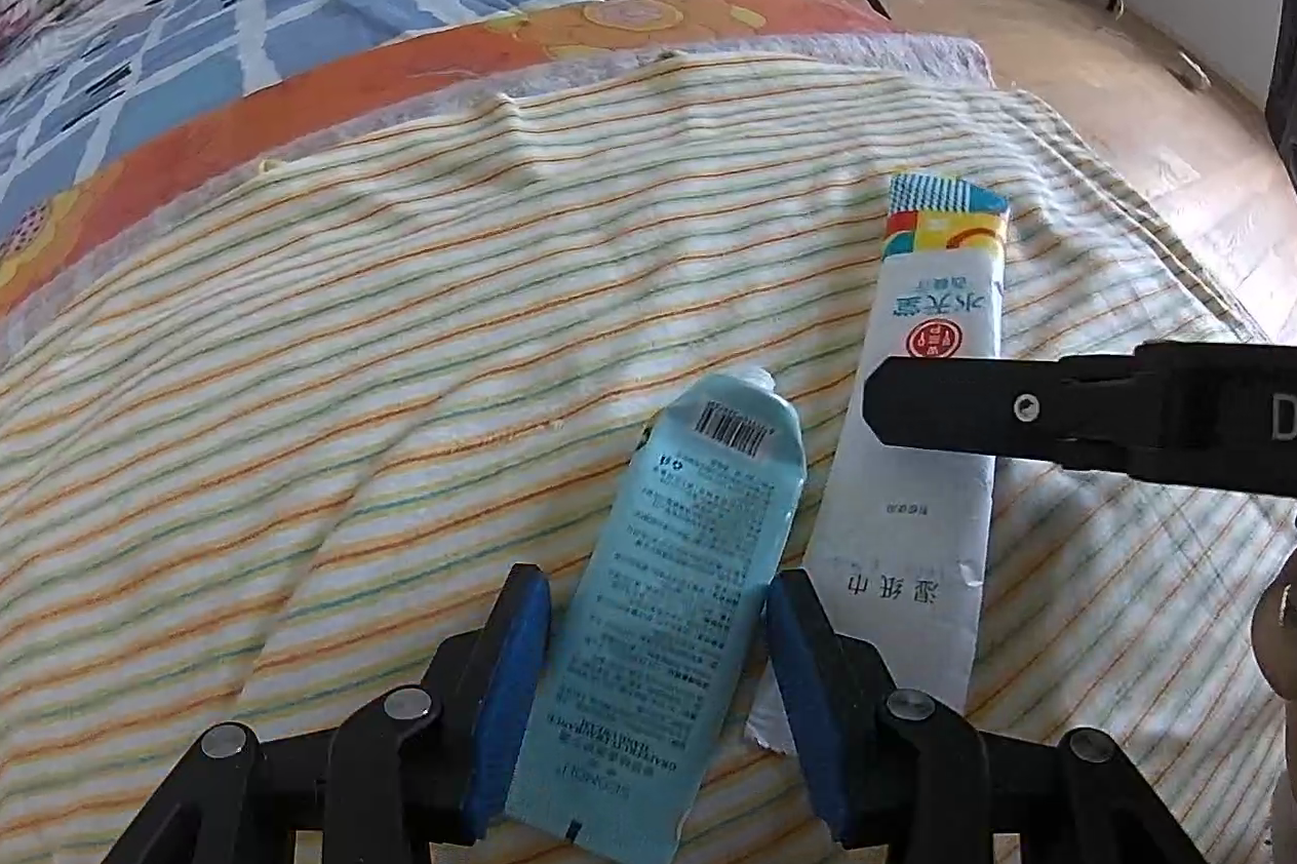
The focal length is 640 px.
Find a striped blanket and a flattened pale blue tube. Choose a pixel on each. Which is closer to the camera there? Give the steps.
Striped blanket: pixel (240, 434), depth ~ 13.9 cm
Flattened pale blue tube: pixel (671, 609), depth ~ 11.7 cm
Comparison: 11.7 < 13.9
Answer: flattened pale blue tube
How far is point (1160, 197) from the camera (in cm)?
84.2
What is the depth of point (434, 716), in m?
0.074
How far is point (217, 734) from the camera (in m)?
0.064
